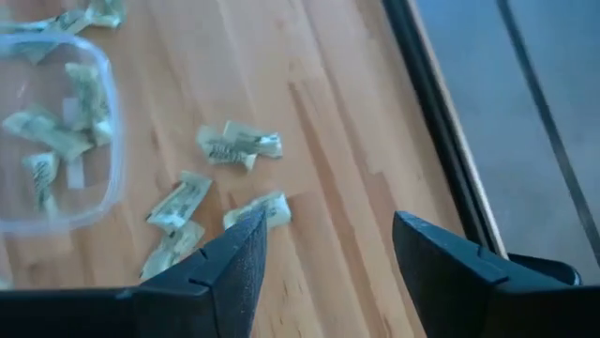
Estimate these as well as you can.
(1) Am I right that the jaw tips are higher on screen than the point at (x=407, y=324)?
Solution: Yes.
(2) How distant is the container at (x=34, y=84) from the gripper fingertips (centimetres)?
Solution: The distance separating the container at (x=34, y=84) from the fingertips is 30.1 cm.
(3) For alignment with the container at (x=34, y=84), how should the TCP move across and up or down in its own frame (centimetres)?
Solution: The in-plane displacement from the gripper axis to the container at (x=34, y=84) amounts to 24.4 cm left and 3.4 cm up.
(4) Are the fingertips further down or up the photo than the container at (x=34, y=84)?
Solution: In the photo, the fingertips appear further down.
